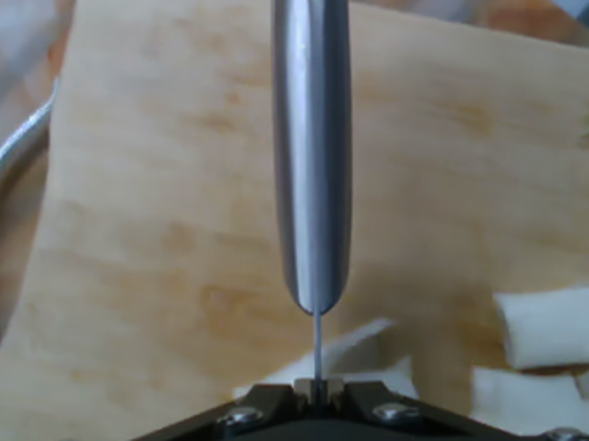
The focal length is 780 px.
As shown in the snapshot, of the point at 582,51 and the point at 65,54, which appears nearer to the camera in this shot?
the point at 582,51

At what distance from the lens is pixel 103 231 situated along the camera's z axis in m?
0.301

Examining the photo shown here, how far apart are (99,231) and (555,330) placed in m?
0.171

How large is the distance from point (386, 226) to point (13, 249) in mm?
148

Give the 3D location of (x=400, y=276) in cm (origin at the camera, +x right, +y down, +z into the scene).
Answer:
(4.0, 2.1, 29.7)

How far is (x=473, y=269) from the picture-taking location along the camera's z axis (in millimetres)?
296

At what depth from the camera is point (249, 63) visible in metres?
0.300

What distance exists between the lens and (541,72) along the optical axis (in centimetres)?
29.6

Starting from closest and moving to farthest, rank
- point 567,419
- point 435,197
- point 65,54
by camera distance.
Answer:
point 567,419
point 435,197
point 65,54

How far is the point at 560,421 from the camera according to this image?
27.6cm

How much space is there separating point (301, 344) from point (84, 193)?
3.94 inches

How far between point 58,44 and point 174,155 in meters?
0.072

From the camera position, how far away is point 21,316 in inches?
11.91

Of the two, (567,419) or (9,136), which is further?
(9,136)

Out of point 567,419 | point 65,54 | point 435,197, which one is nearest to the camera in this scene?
point 567,419

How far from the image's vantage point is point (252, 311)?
29.9 cm

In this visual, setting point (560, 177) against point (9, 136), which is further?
point (9, 136)

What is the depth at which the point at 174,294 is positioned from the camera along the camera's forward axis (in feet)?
0.984

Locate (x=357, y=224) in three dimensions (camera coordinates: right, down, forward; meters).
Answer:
(0.024, 0.002, 0.298)

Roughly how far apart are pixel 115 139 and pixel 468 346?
15.5 cm

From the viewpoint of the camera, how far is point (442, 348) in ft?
0.971

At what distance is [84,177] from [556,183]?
180 millimetres

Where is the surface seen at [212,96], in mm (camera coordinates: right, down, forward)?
(-31, -48, 300)
